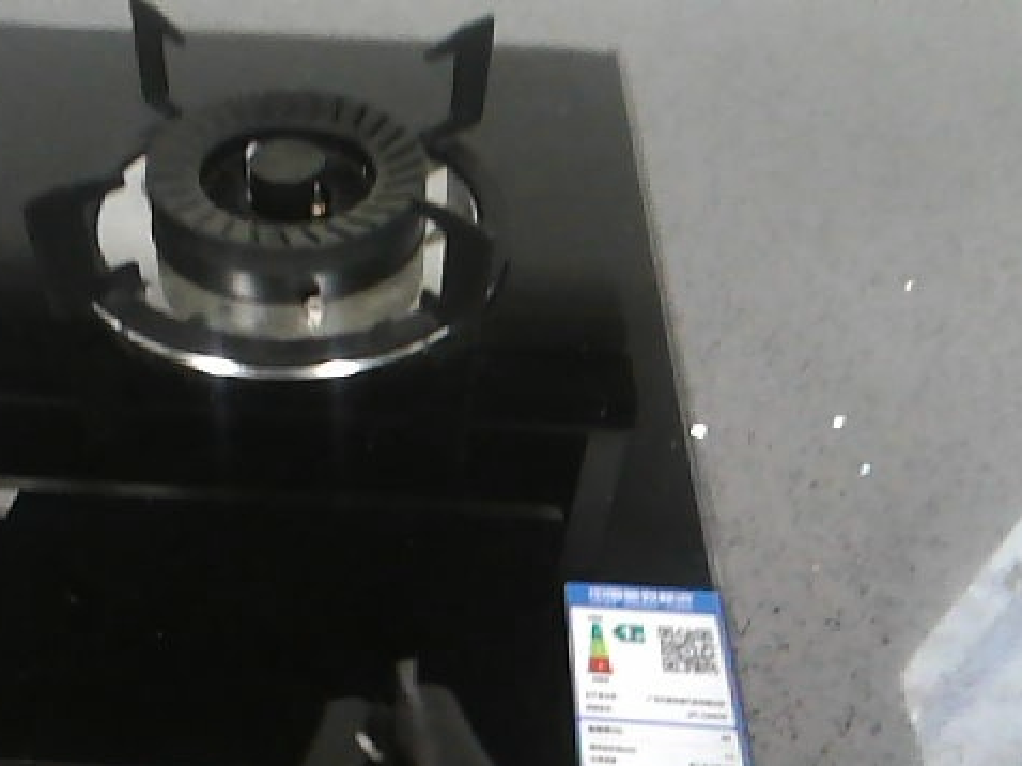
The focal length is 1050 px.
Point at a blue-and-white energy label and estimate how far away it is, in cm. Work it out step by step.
Position in the image: (657, 690)
Edges: (574, 702), (736, 688)
Apparent size = sqrt((736 - 574)^2 + (702 - 688)^2) = 163 px
True size ≈ 4.6 cm
Depth = focal length * true size / apparent size = 1050 * 4.6 / 163 = 29.6 cm
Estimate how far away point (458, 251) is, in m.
0.404
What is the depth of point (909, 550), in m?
0.343
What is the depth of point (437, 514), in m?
0.338
